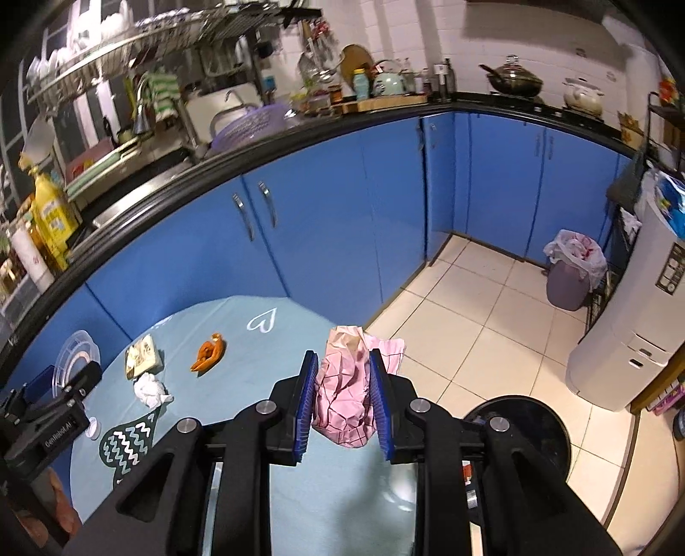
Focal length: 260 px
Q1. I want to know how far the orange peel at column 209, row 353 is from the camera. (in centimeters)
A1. 32.6cm

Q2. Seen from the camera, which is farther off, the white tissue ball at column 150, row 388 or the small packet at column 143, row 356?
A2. the small packet

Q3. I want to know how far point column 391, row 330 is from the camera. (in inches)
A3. 41.3in

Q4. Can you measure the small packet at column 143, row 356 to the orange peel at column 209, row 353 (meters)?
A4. 0.120m

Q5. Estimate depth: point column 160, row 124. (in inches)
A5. 24.2in

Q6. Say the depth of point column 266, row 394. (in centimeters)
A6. 27.3cm

